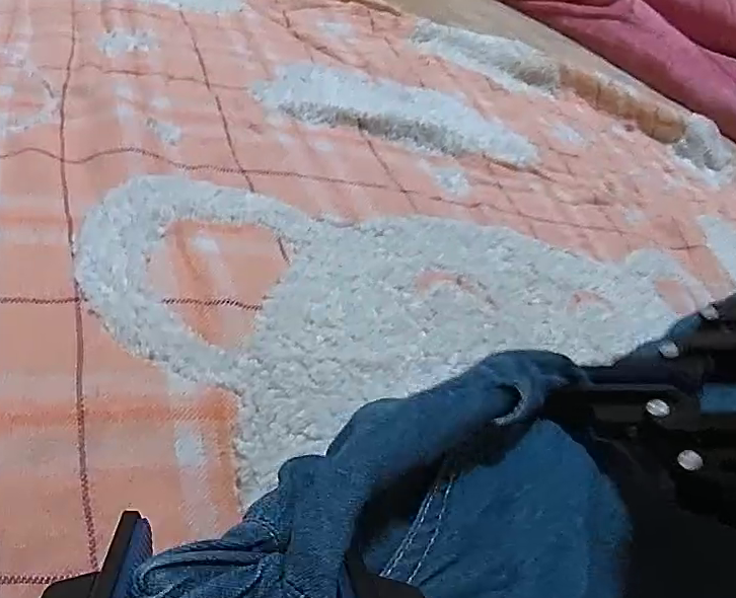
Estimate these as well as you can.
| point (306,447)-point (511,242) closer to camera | Point (306,447) |
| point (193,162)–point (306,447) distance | 13.2 centimetres |
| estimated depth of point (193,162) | 24.3 centimetres |
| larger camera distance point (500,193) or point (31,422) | Point (500,193) |
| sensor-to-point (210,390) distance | 17.0 centimetres |
